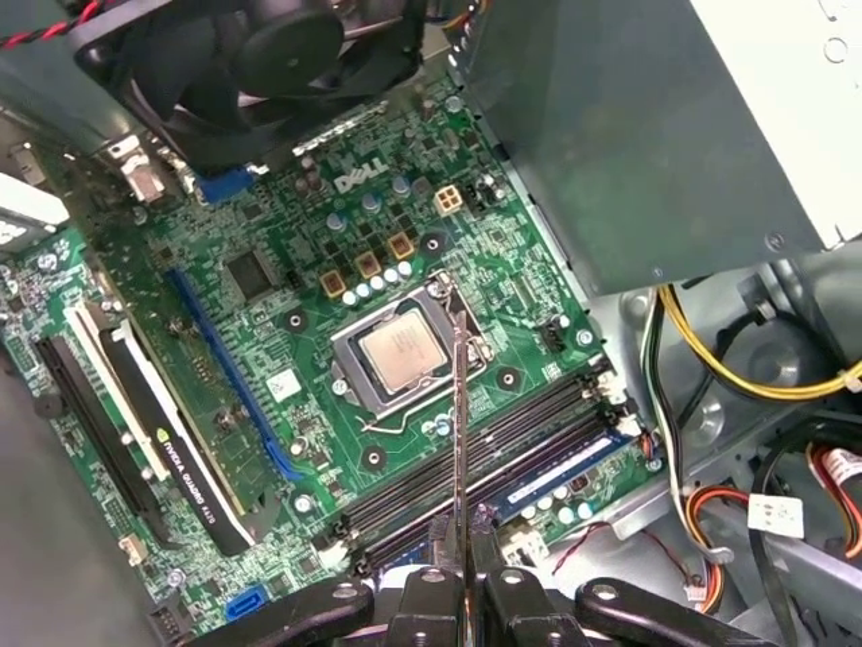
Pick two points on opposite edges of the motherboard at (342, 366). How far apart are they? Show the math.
Physical size ≈ 24.6 cm
Edge pixels: (83, 478), (564, 272)
Size in the image = √((564 - 83)² + (478 - 272)²) = 523 px
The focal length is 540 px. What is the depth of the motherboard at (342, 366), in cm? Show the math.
Distance from the camera = focal length · physical size / size in the image = 540 · 24.6 / 523 = 25.4 cm
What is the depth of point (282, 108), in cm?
20.1
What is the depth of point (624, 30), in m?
0.15
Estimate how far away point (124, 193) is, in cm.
23.0
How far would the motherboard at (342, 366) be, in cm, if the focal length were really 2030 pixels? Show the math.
Distance from the camera = focal length · physical size / size in the image = 2030 · 24.6 / 523 = 95.5 cm
